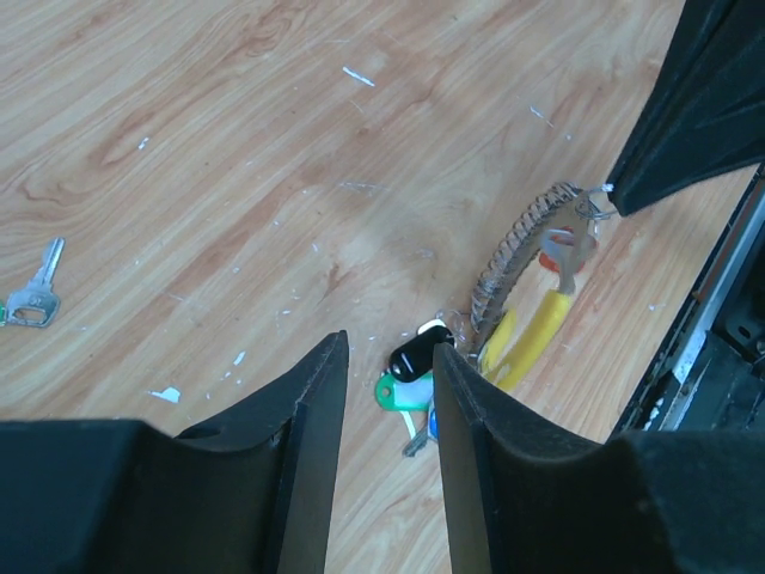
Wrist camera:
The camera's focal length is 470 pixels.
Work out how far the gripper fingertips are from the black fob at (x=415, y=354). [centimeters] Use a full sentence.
The gap from the gripper tips to the black fob at (x=415, y=354) is around 13.4 cm.
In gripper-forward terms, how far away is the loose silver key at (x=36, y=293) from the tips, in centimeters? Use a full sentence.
The loose silver key at (x=36, y=293) lies ahead of the gripper tips, along the gripper axis, by 7.8 cm.
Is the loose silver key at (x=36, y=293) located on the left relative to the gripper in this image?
Yep.
